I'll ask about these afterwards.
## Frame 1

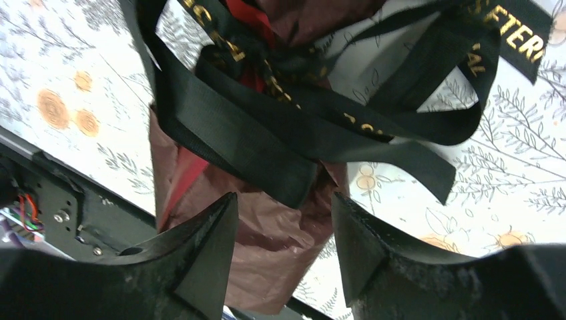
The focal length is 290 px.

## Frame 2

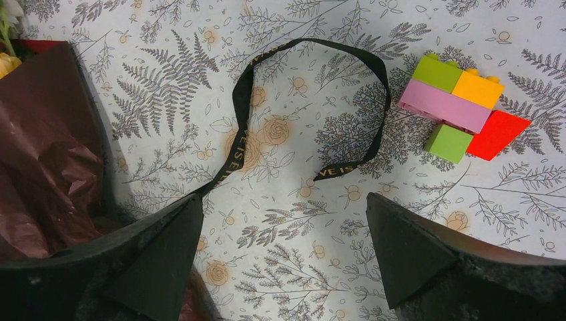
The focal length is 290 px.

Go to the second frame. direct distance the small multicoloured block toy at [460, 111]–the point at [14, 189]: 41 cm
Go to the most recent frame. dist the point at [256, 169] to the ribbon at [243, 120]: 5 cm
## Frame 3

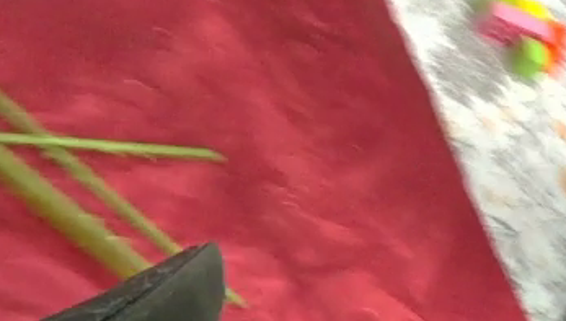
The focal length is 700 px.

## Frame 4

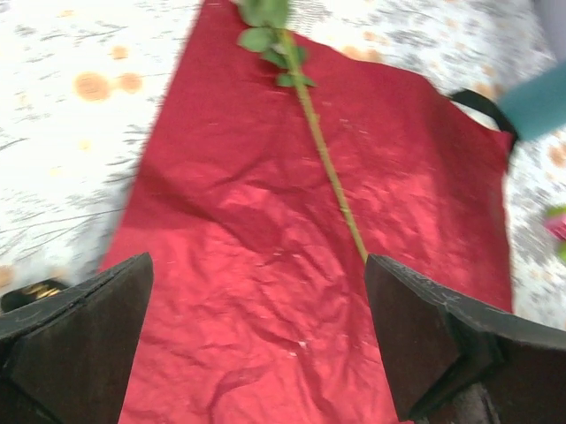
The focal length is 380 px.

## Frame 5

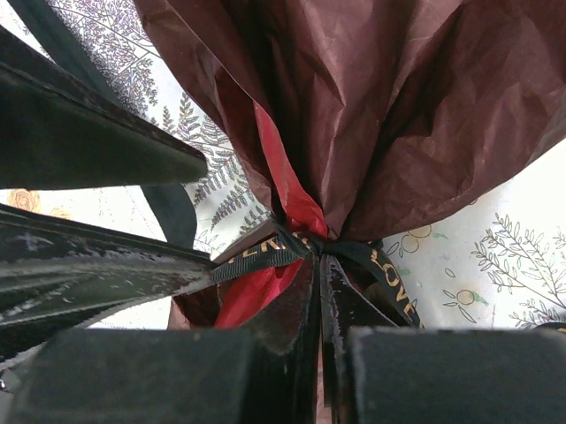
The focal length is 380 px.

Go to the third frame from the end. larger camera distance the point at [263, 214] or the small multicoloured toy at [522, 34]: The small multicoloured toy at [522, 34]
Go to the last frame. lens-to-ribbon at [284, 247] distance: 15 cm
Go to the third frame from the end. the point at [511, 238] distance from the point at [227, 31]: 26 cm
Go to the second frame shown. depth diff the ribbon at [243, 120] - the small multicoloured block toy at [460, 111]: 8 cm
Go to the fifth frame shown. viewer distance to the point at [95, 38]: 27 cm
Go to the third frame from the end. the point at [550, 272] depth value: 53 cm
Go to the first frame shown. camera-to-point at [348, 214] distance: 11 cm
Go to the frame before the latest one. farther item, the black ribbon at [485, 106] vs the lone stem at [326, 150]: The black ribbon
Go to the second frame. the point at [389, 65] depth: 26 cm
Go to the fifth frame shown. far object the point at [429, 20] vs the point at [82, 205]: The point at [82, 205]
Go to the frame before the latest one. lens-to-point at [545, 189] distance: 66 cm
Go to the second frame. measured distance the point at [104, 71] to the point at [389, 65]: 31 cm
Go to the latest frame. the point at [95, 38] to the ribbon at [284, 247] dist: 22 cm
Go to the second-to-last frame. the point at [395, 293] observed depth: 12 cm
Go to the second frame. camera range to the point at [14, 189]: 28 cm
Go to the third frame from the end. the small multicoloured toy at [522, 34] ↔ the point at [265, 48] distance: 26 cm
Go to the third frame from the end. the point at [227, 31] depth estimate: 48 cm
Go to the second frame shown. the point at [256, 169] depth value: 30 cm
